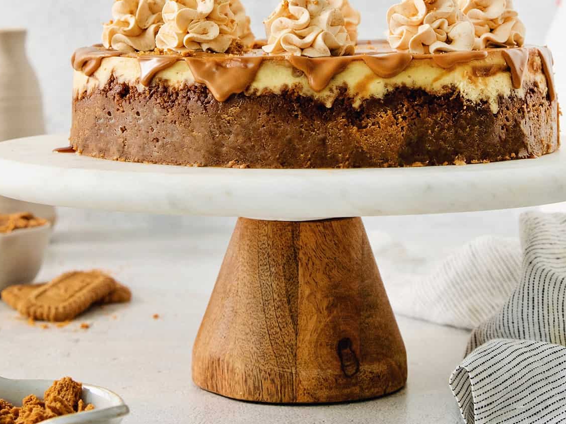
- camera-to-white marble cake stand top at (290, 189) distance: 68.7cm
- viewer distance to the cake stand at (295, 248): 79.2cm
- the piped cream rosette at (307, 26) depth (from camera): 76.1cm
- pixel (331, 46) depth: 75.5cm
- pixel (123, 368) depth (from camera): 83.8cm
